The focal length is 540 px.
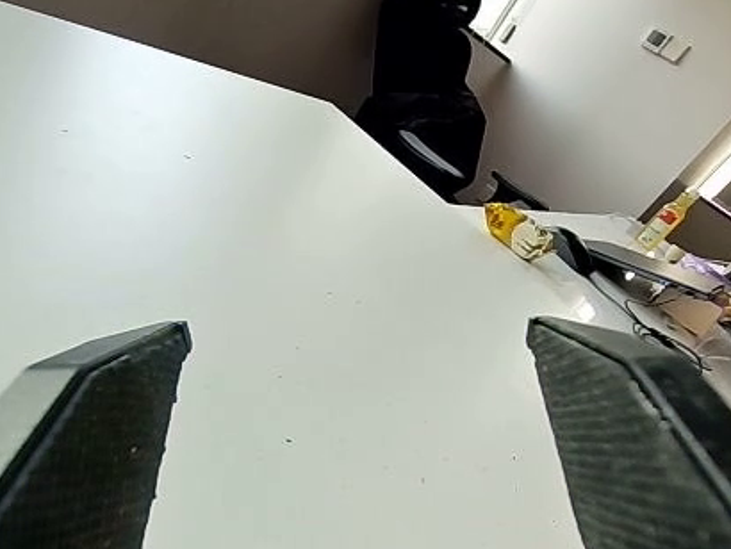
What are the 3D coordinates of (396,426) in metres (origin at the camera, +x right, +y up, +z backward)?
(0.016, -0.080, -0.280)

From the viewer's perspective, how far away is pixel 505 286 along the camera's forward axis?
22.41 inches

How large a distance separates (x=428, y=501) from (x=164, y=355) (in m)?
0.194

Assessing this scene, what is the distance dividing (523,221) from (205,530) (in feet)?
1.971

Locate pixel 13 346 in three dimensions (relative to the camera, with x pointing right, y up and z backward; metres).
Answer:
(-0.127, -0.026, -0.189)

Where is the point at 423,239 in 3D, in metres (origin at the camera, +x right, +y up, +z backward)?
(0.057, 0.034, -0.536)

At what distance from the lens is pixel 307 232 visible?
0.402m

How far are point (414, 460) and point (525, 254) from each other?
482 mm

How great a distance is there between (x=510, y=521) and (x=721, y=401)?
0.772 feet

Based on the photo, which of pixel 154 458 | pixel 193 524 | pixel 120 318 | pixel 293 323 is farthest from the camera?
pixel 293 323

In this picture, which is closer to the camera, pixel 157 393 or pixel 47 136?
pixel 157 393

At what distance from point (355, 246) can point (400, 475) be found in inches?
8.50

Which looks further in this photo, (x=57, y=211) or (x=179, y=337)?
(x=57, y=211)

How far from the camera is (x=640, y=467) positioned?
6.6 cm

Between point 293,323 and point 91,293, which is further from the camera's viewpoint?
point 293,323

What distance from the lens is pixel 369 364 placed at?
0.312 m

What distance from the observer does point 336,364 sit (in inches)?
11.53

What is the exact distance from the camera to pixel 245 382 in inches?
9.48

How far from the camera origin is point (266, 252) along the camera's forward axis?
1.126 feet

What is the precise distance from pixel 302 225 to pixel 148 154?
0.380 feet

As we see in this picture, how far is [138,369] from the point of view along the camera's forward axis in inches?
3.11

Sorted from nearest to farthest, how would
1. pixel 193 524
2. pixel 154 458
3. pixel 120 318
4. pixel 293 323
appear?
pixel 154 458
pixel 193 524
pixel 120 318
pixel 293 323

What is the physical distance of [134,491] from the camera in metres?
0.077
